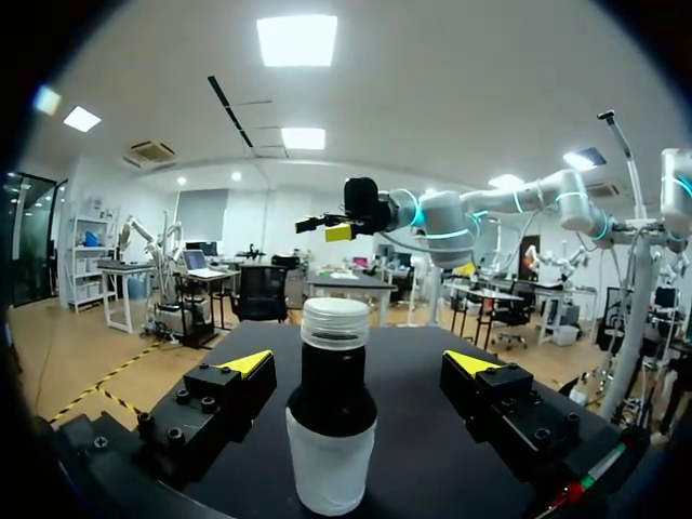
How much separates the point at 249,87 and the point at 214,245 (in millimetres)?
2445

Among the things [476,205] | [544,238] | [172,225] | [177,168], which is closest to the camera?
[476,205]

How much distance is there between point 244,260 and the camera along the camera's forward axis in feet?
9.298

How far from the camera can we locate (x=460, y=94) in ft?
4.090

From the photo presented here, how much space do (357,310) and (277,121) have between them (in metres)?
2.260

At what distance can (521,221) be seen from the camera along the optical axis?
12.394 ft

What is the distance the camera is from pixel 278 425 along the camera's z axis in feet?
0.810

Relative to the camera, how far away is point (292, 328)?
0.630 metres

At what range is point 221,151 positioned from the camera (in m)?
2.186

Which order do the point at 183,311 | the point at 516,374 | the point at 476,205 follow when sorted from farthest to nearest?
the point at 183,311
the point at 476,205
the point at 516,374

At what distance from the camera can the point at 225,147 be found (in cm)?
209.7

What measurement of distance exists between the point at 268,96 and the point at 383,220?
1761 mm

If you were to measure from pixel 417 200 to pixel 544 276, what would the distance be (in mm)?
4617

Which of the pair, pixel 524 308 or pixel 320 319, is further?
pixel 524 308

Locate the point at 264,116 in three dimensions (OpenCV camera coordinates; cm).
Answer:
(-80.7, -136.0, 163.7)

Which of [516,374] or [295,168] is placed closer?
[516,374]

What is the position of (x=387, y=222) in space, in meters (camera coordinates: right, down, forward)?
(0.066, -0.085, 0.432)

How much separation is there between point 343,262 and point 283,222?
1.128 m

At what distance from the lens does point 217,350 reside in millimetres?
418

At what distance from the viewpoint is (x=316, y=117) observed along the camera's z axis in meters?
1.732

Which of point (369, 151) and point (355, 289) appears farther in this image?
point (369, 151)

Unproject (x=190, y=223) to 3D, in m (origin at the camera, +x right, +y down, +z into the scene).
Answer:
(-2.640, -0.699, 2.997)

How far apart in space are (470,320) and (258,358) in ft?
13.544
